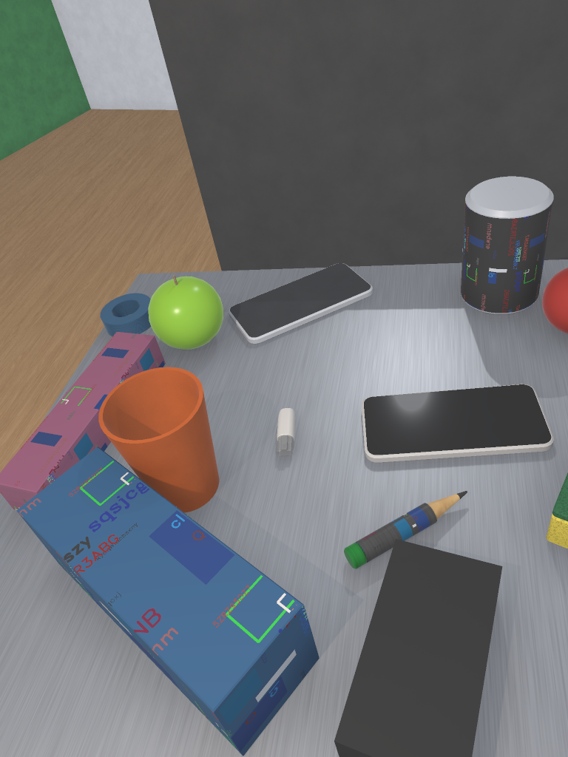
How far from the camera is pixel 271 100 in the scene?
2.769 ft

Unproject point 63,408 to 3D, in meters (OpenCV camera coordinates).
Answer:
(-0.193, 0.026, 0.515)

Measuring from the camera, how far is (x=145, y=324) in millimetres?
646

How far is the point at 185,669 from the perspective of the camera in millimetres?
298

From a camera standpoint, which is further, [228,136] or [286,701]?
[228,136]

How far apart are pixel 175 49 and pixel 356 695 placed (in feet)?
2.726

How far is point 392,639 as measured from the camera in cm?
32.6

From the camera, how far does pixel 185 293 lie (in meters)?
0.567

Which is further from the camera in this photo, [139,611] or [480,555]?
[480,555]

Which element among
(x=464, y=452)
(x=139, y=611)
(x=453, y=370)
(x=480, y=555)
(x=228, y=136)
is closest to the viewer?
(x=139, y=611)

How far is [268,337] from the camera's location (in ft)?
1.966

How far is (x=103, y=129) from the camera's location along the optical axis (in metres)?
3.433

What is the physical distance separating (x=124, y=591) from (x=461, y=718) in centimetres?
19.1

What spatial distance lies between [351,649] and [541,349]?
12.50 inches

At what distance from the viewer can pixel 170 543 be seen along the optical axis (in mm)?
355

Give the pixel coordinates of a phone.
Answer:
[299, 302]

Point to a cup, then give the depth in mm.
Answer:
[170,453], 401 mm

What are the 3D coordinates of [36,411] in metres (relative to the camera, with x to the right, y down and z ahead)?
(-0.694, 0.092, 1.650)

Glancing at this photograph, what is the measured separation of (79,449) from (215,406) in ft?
0.406
